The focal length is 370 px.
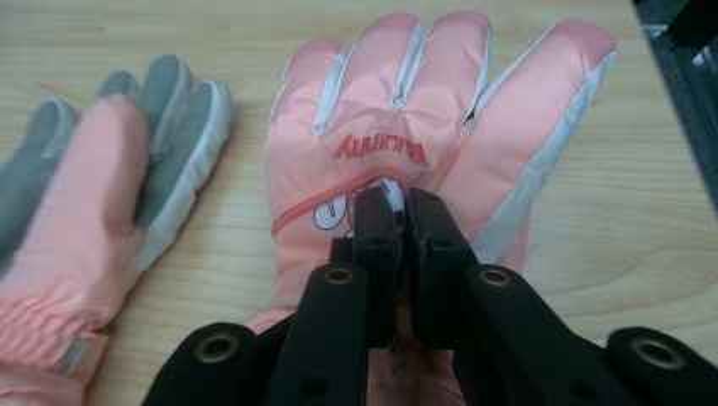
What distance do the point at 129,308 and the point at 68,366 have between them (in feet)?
0.110

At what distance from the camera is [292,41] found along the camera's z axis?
0.262 m

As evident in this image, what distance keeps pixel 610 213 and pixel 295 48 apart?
0.725ft

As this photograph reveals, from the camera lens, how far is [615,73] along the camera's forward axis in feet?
0.771

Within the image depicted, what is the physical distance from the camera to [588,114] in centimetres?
22.1

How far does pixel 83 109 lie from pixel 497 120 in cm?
26.2

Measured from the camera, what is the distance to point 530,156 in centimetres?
10.9

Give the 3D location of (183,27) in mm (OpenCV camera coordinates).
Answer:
(-132, -132, 276)

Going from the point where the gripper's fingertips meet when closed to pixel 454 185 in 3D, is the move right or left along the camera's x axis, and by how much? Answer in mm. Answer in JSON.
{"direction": "right", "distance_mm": 22}

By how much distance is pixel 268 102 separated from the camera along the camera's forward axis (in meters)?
0.237

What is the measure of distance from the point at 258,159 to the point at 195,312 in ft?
0.295

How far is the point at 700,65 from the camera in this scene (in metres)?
0.991

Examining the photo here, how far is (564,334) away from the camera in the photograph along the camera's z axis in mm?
56

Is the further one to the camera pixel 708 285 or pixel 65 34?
pixel 65 34

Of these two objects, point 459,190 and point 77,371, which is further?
point 77,371

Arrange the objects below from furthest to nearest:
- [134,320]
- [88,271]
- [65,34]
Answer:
[65,34], [134,320], [88,271]

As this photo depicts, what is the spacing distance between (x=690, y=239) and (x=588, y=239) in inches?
1.95

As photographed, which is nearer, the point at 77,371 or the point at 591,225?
the point at 77,371

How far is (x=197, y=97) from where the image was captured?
8.07 inches

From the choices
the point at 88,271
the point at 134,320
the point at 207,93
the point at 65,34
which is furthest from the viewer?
the point at 65,34

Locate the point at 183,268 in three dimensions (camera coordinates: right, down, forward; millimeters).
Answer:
(-90, 34, 188)

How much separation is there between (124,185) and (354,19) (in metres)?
0.194

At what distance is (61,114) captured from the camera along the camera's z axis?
0.219 meters

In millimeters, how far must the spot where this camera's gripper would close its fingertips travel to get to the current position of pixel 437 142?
30

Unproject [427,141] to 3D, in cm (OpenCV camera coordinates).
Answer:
(2.1, -1.9, 11.4)

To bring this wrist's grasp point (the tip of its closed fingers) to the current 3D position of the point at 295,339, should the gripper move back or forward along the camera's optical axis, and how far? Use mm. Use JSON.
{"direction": "back", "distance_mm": 57}

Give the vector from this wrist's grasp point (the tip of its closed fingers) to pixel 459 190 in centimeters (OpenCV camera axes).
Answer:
(2.3, -1.0, 0.4)
